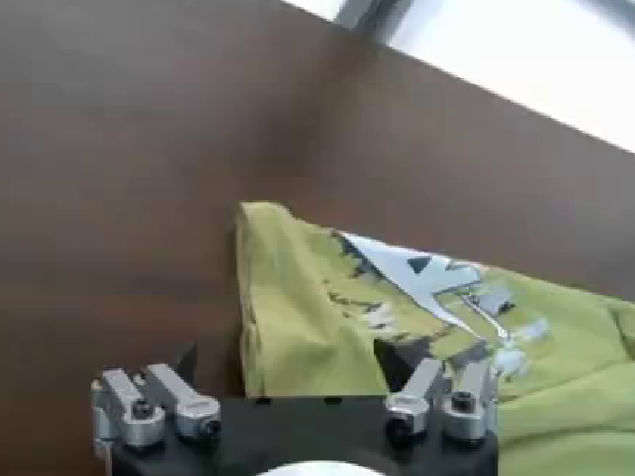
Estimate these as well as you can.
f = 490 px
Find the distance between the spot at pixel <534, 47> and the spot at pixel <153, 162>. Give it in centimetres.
Approximately 81.9 centimeters.
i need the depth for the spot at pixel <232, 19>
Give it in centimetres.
Approximately 44.6 centimeters.
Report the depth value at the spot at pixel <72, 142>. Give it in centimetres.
Approximately 26.9 centimeters.
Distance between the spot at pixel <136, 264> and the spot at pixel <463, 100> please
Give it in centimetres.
Approximately 47.4 centimeters.
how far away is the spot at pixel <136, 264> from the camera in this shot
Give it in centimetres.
Approximately 24.4 centimeters.
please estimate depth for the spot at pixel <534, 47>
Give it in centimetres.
Approximately 89.2 centimeters.
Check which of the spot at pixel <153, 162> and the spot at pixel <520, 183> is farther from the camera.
The spot at pixel <520, 183>.
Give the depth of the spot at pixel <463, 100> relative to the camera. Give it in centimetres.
Approximately 59.6 centimeters.
